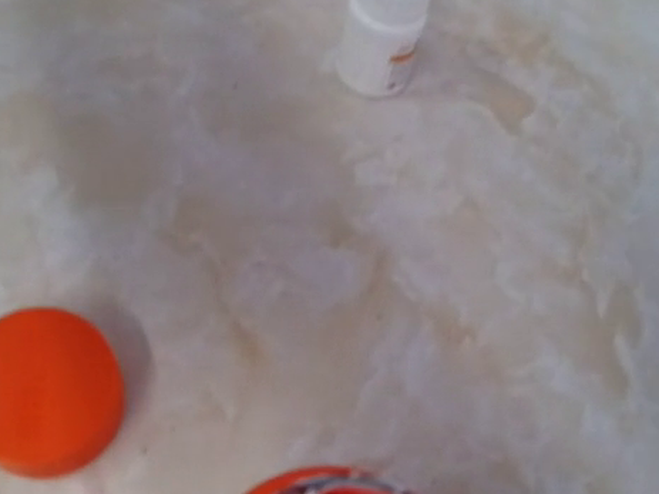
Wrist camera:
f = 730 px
- Which of the point at (447, 268) and the point at (44, 333) is at the front, depth-wise? Return JSON.
- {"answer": "point at (44, 333)"}
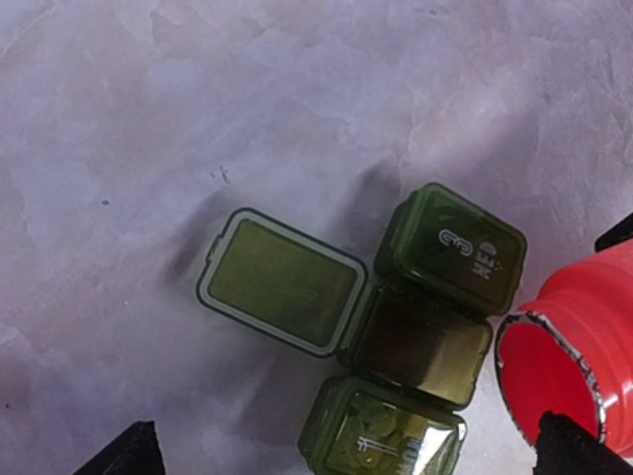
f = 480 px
- Which of the point at (621, 215) and the point at (298, 151) is at the front, depth-wise? Return JSON.
- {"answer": "point at (298, 151)"}
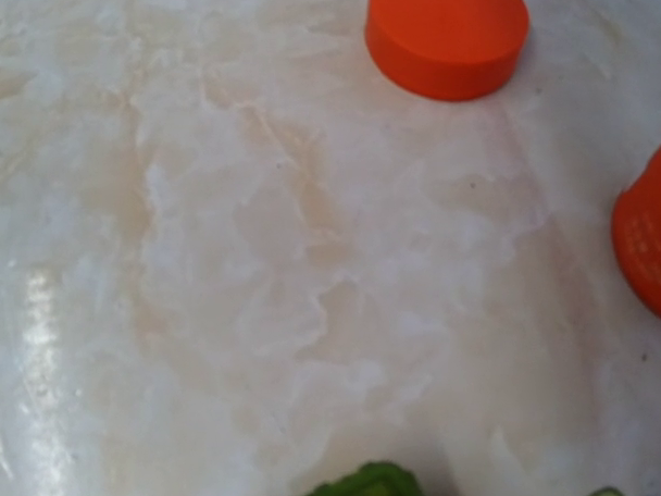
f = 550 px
- Which of the point at (278, 280) and the point at (593, 128) is at the front, depth-wise? Return JSON.
- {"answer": "point at (278, 280)"}
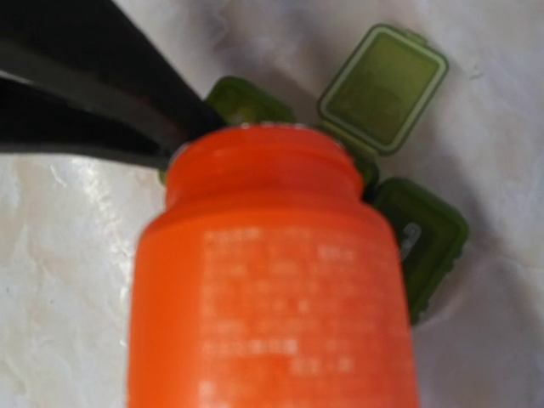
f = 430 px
- Which of the point at (496, 25) and the point at (405, 326) is at the front, depth-wise? Return JSON.
- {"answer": "point at (405, 326)"}
